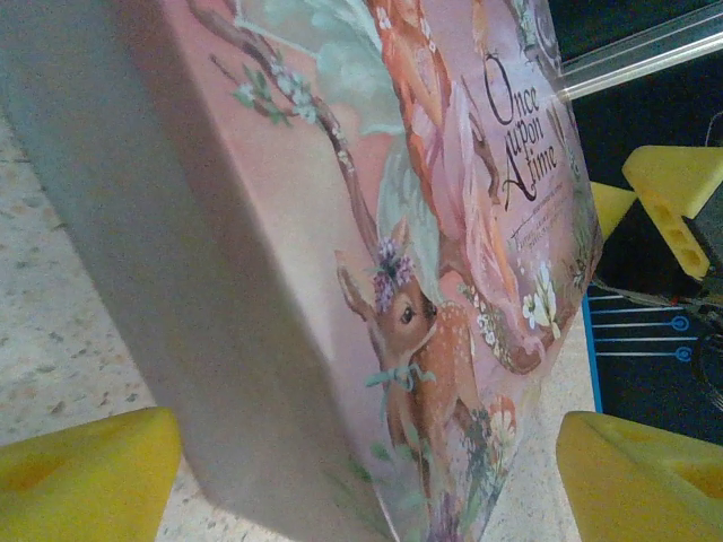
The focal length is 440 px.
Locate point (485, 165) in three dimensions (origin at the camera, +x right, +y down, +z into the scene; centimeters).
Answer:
(4.2, -3.6, 14.9)

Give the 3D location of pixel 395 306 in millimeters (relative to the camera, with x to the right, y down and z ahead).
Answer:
(8, 8, 99)

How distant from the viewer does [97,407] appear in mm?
127

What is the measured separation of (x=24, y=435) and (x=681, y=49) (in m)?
0.65

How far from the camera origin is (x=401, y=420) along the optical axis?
9.6 cm

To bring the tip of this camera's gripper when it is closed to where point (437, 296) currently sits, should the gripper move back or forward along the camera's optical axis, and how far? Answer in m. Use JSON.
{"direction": "forward", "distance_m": 0.021}

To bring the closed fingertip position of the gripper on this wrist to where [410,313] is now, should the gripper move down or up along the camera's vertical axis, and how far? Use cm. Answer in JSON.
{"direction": "up", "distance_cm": 2.4}

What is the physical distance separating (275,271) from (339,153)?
0.03 meters

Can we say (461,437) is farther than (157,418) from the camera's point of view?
Yes

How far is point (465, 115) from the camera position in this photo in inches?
5.56

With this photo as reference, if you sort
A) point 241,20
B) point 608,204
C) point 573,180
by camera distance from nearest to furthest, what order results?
point 241,20
point 573,180
point 608,204

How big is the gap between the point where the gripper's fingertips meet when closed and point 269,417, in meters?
0.02

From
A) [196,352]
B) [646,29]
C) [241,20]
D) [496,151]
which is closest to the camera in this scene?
[241,20]

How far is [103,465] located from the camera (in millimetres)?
68

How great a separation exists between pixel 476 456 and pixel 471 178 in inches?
3.24

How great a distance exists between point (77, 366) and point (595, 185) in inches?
12.07

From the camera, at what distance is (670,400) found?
0.53 metres

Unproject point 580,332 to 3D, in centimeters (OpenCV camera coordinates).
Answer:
(25.4, 7.2, 50.9)

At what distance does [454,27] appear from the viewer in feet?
0.47

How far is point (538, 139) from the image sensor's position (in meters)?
0.20

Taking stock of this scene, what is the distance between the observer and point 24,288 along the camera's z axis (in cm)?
11.7

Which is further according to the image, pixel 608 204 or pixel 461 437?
pixel 608 204

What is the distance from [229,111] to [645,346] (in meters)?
0.62

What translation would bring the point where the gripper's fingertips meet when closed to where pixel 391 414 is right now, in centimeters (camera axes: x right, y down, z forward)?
(0.5, -0.3, 0.1)

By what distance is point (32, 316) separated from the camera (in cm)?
11.8

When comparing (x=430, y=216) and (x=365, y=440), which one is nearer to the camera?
(x=365, y=440)
